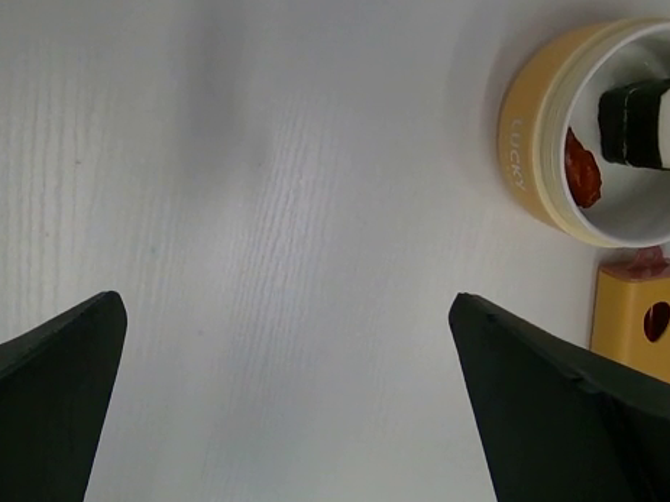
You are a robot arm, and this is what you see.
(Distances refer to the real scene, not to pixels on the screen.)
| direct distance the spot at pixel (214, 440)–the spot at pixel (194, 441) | 1.2 centimeters |
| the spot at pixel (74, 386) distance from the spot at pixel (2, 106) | 19.4 centimeters |
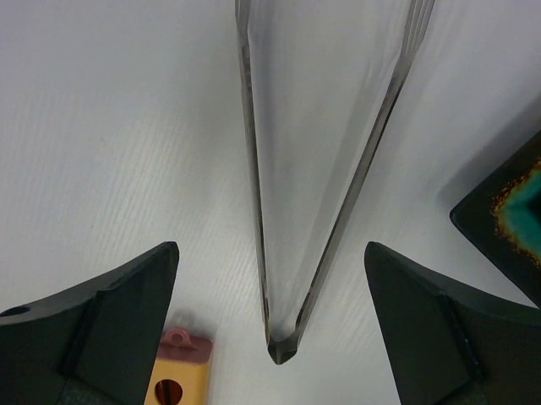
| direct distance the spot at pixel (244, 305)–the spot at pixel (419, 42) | 21.3 centimeters |
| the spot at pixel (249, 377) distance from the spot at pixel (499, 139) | 25.1 centimeters |
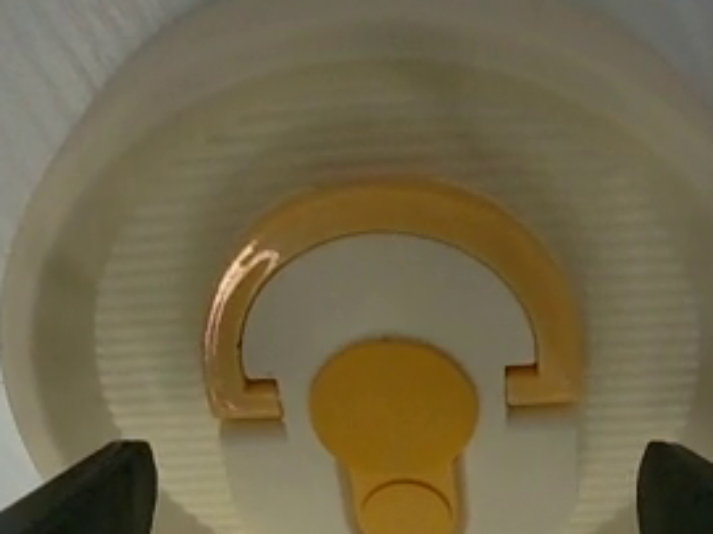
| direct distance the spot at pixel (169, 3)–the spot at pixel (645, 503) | 9.6 centimeters |
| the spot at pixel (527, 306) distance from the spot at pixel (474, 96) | 3.1 centimeters |
